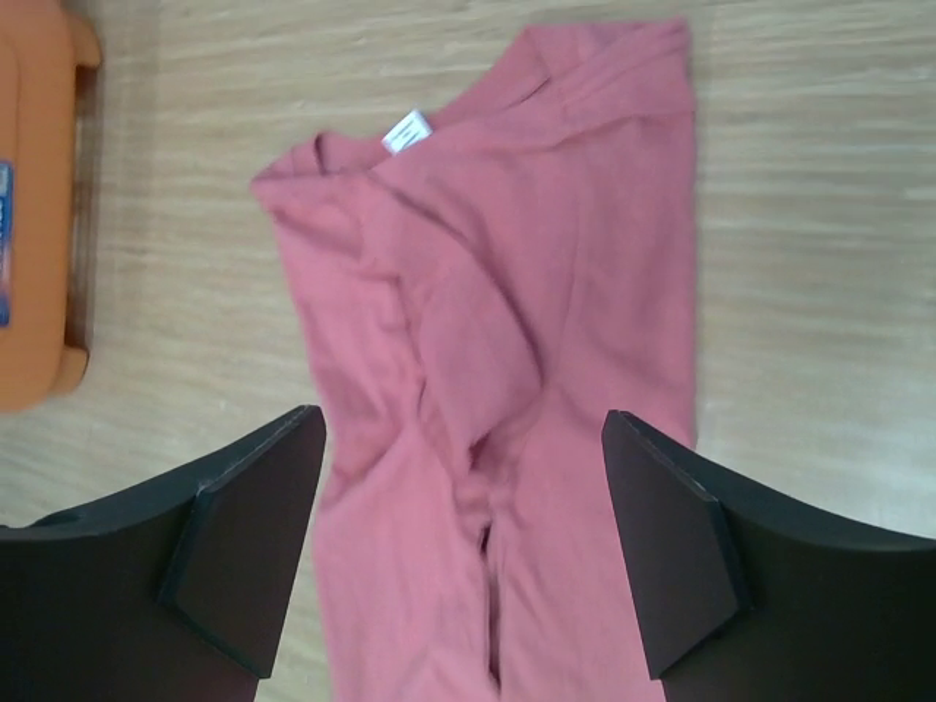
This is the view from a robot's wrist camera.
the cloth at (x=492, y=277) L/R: Right.
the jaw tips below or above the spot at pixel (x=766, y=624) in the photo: Above.
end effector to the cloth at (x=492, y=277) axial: 0.158 m.
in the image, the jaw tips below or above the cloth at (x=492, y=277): Below.
